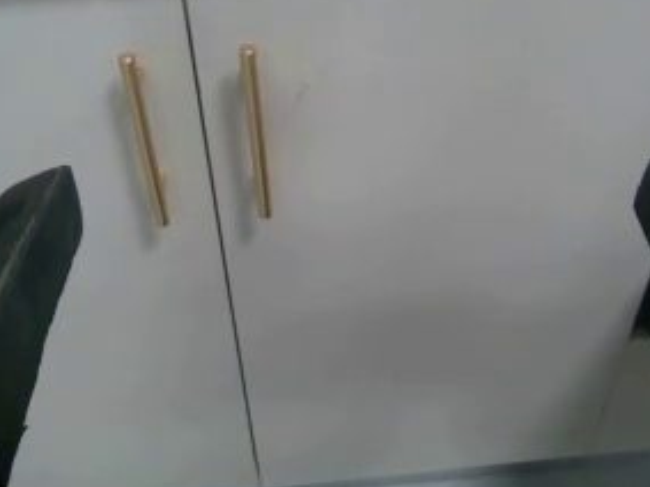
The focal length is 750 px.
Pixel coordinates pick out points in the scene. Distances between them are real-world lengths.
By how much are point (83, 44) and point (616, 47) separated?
1.241 ft

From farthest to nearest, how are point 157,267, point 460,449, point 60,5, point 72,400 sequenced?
1. point 460,449
2. point 72,400
3. point 157,267
4. point 60,5

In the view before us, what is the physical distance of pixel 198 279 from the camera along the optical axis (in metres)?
0.651

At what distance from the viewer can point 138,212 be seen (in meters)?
0.592

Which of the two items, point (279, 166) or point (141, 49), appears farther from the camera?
point (279, 166)

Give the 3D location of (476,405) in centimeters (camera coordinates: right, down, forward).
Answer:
(16.5, 17.8, 84.4)

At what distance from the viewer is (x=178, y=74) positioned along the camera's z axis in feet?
1.684

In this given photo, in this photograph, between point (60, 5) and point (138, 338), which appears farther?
point (138, 338)

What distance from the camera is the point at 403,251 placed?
665 millimetres

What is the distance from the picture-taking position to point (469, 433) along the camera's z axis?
2.885 feet

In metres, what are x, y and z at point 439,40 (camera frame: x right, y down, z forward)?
(0.078, -0.143, 0.525)

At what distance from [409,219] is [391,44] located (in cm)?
16.8

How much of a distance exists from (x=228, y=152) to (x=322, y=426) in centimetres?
38.2

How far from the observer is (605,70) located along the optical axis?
22.21 inches

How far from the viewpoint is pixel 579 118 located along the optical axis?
593 mm

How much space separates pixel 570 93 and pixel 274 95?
0.742ft

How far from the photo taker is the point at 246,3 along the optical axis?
486 mm

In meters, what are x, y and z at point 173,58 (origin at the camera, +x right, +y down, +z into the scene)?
(-0.104, -0.126, 0.504)

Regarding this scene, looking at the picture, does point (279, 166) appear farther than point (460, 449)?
No

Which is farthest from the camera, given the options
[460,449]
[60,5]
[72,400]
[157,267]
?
[460,449]

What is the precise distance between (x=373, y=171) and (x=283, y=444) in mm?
384

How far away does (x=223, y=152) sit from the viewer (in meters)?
0.565

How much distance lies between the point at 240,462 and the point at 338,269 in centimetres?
31.5
